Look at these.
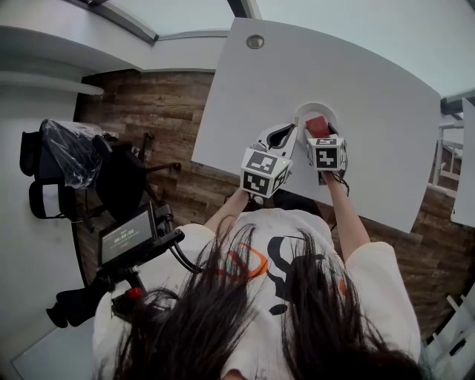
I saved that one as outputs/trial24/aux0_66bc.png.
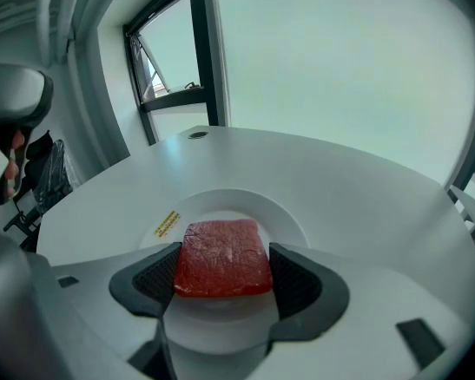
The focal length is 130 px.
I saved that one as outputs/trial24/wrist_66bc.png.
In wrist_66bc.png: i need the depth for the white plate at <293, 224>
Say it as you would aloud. Five inches.
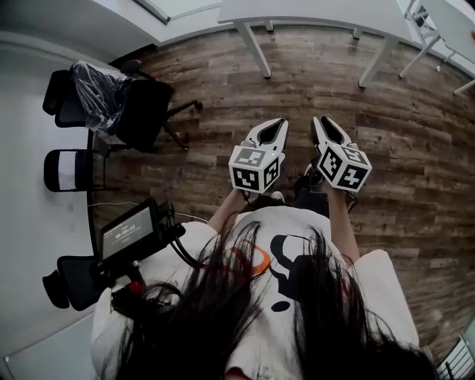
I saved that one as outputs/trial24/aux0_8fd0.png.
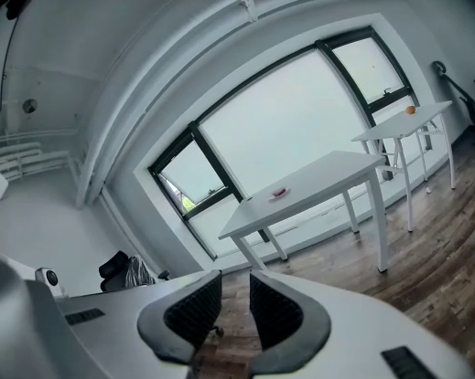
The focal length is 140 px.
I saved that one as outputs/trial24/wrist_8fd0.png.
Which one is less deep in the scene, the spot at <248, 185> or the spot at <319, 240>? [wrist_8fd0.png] The spot at <319, 240>.
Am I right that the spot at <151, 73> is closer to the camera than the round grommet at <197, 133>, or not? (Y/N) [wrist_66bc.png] N.
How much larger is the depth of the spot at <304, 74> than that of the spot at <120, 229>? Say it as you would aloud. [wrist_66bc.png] Thirteen inches.
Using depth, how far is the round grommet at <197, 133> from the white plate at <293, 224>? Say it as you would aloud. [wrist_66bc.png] Sixteen inches.
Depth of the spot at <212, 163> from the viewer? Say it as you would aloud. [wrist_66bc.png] Ten inches.
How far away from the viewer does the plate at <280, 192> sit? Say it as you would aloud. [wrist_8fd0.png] Thirty-one inches.
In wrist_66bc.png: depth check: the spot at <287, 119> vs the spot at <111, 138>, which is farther The spot at <111, 138>.
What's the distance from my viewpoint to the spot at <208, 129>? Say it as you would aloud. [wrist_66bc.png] Seventeen inches.
